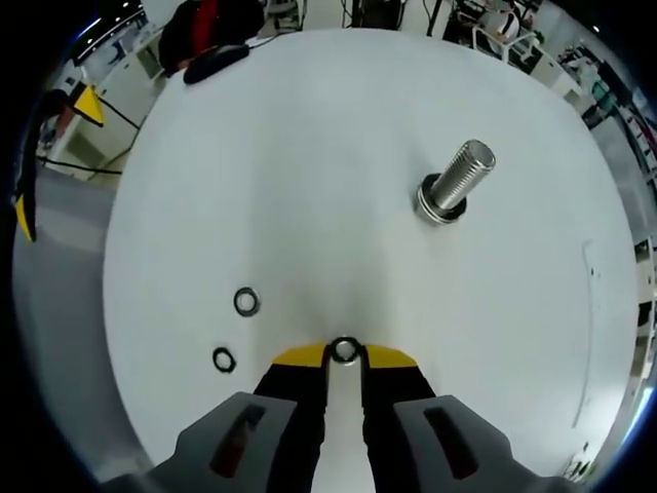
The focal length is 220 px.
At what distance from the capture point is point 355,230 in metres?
0.141

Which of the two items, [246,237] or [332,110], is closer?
[246,237]

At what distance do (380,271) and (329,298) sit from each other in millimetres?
36

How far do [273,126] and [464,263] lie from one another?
7.49 inches

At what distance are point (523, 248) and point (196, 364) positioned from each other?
0.278 meters

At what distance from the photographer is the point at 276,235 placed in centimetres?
14.1

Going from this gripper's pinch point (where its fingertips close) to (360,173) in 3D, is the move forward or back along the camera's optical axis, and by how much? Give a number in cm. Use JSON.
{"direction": "forward", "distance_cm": 2.6}

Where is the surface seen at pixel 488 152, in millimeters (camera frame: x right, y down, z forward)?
(74, -48, 80)

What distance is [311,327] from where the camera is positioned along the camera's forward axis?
12.7 centimetres

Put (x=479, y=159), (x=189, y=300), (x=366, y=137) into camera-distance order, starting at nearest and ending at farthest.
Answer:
(x=479, y=159), (x=189, y=300), (x=366, y=137)

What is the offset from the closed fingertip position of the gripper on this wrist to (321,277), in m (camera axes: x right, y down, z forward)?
(-0.013, -0.045, 0.009)

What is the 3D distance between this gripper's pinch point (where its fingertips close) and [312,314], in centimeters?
3.0

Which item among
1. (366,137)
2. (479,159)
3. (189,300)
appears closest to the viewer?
(479,159)

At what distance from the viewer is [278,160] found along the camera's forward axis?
0.509 feet

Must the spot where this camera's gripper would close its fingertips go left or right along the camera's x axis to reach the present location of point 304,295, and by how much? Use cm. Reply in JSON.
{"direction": "left", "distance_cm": 2.4}

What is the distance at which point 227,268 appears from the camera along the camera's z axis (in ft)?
0.444

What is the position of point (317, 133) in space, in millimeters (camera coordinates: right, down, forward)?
(-15, -98, 162)

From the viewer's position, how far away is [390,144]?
15.9 cm

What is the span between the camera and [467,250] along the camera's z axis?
138 millimetres

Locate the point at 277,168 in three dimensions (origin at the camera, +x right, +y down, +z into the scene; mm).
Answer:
(-44, -62, 153)

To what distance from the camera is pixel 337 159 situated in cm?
15.5

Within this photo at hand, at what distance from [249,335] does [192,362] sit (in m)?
0.057

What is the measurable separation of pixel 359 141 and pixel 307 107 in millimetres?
65

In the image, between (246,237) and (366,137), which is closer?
(246,237)

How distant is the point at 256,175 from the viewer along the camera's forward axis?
15.2 cm

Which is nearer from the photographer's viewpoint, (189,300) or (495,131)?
(189,300)

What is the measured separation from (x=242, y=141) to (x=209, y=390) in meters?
0.203
